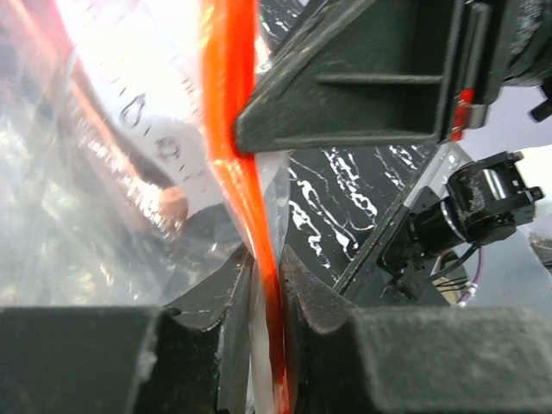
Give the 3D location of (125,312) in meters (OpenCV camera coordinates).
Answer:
(-0.014, 0.010, 0.034)

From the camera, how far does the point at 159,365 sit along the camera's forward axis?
0.037 meters

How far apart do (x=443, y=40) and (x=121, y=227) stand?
256mm

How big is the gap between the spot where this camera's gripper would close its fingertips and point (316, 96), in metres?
0.069

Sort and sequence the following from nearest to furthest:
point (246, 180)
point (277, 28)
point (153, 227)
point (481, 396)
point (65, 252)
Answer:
point (481, 396), point (246, 180), point (65, 252), point (153, 227), point (277, 28)

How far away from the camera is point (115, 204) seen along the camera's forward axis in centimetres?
28.0

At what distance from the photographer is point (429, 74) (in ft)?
0.414

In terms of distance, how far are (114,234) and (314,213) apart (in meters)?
0.218

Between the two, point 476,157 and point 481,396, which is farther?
point 476,157

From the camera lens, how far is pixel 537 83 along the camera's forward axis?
19.0 cm

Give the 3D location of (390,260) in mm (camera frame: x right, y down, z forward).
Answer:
(148, 63, 415)

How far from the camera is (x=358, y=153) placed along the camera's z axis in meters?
0.494

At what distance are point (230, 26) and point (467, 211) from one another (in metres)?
0.365

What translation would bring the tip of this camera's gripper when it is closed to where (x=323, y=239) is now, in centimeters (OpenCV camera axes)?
(6.4, 1.5, 23.7)

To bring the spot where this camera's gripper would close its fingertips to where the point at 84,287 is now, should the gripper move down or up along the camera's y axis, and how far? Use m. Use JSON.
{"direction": "down", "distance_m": 0.039}

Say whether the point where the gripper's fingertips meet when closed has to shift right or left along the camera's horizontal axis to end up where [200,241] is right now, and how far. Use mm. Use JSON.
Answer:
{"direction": "left", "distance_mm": 61}

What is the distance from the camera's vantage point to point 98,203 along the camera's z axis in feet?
0.910

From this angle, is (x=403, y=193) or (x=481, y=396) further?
(x=403, y=193)

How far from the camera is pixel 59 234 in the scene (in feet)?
0.841

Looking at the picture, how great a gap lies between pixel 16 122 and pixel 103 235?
0.399 feet

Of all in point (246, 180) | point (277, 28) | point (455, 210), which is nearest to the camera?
point (246, 180)

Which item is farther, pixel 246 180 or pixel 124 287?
pixel 124 287

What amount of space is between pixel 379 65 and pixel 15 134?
0.291m

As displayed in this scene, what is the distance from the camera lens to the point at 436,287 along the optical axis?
0.440 meters

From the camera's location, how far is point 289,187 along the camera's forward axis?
0.397m

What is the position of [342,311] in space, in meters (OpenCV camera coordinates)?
(0.017, 0.023, 0.076)

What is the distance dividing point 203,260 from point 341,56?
23.0 cm
